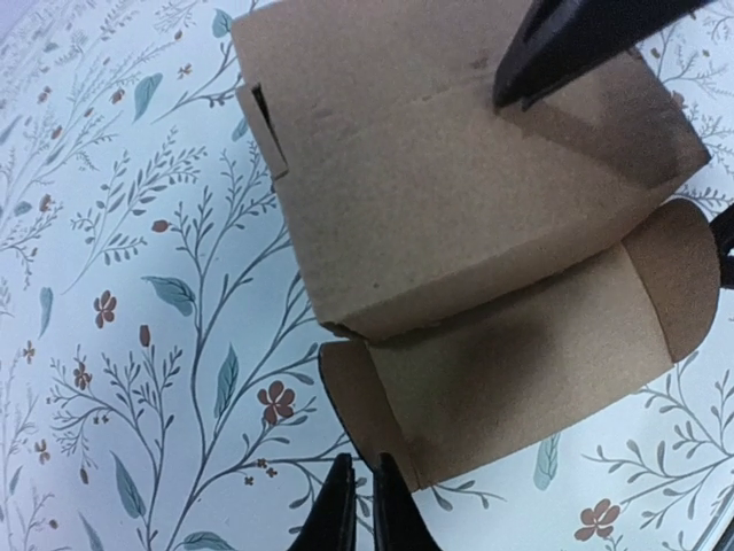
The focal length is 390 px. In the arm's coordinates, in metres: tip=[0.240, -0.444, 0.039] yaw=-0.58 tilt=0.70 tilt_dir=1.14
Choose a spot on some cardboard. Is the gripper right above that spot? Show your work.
Cardboard: at (431, 203)
Spot straight below the gripper: (369, 463)
Offset right in the image ≈ 0.017 m
Offset up in the image ≈ 0.060 m
Image right, in the arm's axes = (cos(yaw), sin(yaw)) = (cos(-0.58), sin(-0.58)) = (0.836, -0.548)
Image up, in the arm's axes = (-sin(yaw), cos(yaw)) = (0.548, 0.836)
Move = offset right · image right + offset up · image up = 0.017 · (0.836, -0.548) + 0.060 · (0.548, 0.836) = (0.047, 0.041) m
New position = tip + move = (0.240, -0.444) + (0.047, 0.041) = (0.287, -0.403) m
Length of the move = √(0.047² + 0.041²) = 0.062 m
Lined up (within 0.02 m)? 0.062 ≥ 0.02, so no
